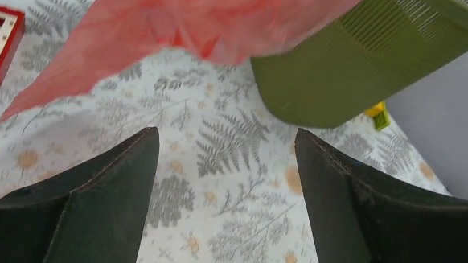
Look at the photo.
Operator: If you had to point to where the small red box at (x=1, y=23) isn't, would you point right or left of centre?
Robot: right
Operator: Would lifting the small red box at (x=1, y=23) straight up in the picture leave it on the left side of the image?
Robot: yes
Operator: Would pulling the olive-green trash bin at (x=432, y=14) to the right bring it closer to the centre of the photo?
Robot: no
